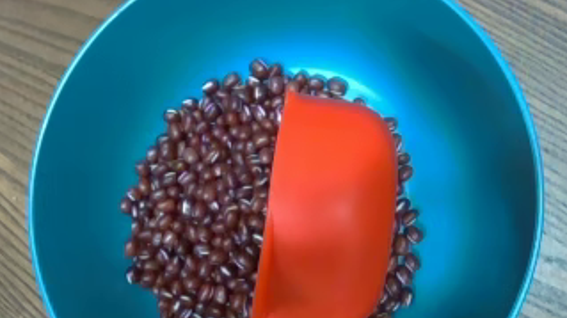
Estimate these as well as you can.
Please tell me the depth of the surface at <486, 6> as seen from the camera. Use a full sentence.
The distance between the lens and the surface at <486, 6> is 288 millimeters.
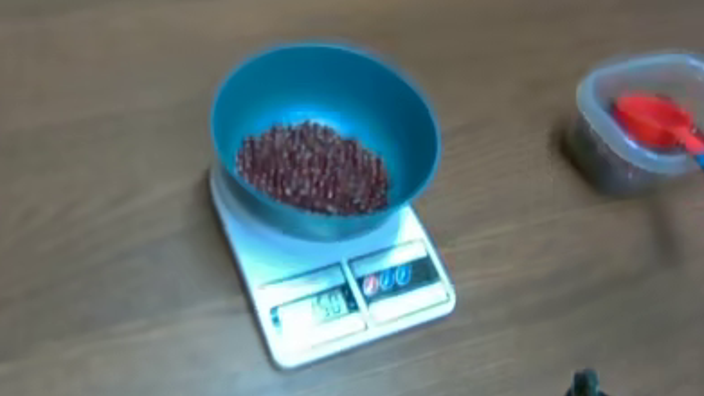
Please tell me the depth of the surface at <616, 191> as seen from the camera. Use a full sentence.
The distance between the lens and the surface at <616, 191> is 579 millimeters.
